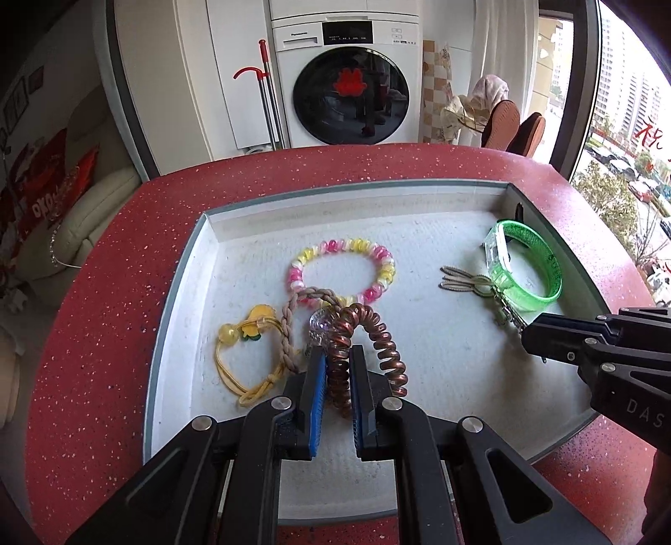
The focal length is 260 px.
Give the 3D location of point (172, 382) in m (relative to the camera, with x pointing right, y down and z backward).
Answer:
(-0.095, 0.054, -0.119)

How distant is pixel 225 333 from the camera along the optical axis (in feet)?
0.475

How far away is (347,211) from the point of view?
21.0 centimetres

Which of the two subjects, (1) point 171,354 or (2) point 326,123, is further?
(2) point 326,123

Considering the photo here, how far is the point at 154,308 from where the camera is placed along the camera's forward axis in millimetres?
178

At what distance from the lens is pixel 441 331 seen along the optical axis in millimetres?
146

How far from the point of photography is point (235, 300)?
173mm

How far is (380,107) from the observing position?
2.984 ft

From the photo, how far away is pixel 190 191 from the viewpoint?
29.8 cm

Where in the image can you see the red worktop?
[92,336]

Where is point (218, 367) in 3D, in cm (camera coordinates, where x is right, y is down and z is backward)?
(-7.3, 4.9, -14.1)

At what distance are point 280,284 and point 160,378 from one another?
4.03 inches

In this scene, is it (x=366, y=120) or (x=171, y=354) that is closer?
(x=171, y=354)

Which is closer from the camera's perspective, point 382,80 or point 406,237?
point 406,237

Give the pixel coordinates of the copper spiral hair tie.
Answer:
(380, 336)

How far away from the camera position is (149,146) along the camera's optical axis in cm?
69.8

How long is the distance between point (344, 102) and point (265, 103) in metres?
0.350

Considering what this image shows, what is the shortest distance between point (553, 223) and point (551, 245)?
0.098 metres

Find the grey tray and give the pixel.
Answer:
[168, 319]

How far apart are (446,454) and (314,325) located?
10.0 centimetres
